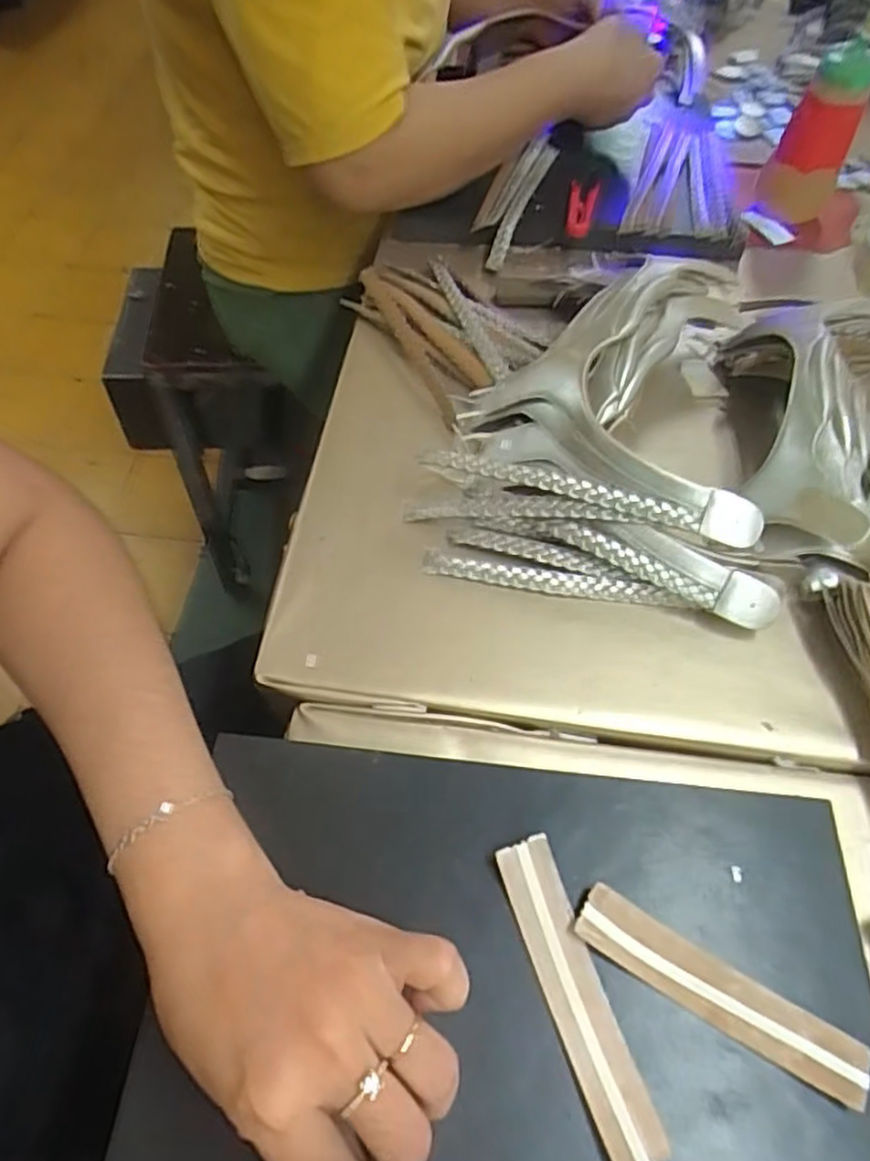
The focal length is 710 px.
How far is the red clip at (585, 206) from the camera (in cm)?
60.6
